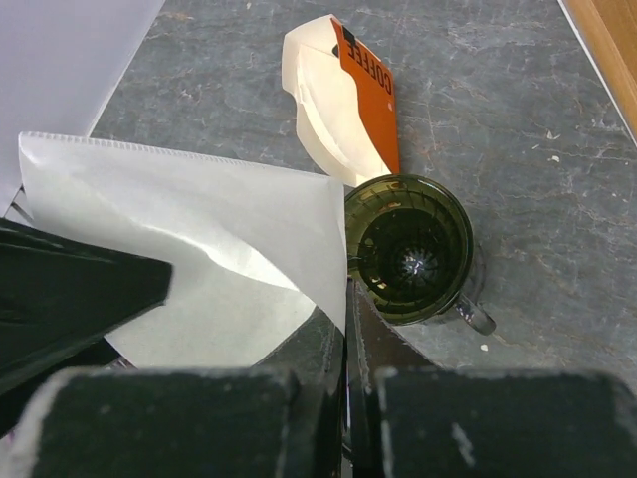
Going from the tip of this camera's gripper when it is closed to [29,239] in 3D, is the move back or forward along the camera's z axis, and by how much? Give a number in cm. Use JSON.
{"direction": "back", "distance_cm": 2.7}

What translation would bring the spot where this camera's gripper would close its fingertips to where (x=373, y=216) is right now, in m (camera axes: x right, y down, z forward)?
(0.033, -0.035, 0.180)

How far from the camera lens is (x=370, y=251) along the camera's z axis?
1.132 feet

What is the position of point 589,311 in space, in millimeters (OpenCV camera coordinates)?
(256, 68, 384)

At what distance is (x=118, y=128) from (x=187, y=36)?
17.0 centimetres

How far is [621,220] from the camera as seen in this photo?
38.4 centimetres

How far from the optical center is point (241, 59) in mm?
590

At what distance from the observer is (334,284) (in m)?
0.13

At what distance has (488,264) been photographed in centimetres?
42.6

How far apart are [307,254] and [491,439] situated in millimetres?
109

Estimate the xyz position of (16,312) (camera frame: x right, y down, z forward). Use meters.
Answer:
(-0.078, 0.019, 0.116)

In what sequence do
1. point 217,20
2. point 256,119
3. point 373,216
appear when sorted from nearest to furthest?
point 373,216
point 256,119
point 217,20

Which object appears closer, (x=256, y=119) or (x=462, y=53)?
(x=462, y=53)

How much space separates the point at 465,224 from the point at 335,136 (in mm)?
212

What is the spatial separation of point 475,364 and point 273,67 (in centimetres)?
43.9

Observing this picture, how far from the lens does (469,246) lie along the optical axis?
0.27 metres

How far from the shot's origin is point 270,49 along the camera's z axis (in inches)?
22.60

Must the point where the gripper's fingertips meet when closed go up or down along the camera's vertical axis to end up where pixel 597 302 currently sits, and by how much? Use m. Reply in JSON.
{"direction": "down", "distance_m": 0.042}

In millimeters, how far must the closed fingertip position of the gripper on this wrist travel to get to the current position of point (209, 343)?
50

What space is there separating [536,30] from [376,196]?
30.0cm

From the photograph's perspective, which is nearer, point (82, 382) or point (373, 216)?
point (82, 382)

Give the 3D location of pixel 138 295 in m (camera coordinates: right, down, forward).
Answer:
(-0.054, 0.017, 0.133)

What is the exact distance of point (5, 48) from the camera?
23.84 inches

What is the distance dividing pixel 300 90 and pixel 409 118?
133 millimetres

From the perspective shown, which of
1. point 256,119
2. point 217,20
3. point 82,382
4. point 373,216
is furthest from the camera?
point 217,20

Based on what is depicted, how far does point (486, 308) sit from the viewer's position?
0.42 metres

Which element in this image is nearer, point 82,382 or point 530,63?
point 82,382
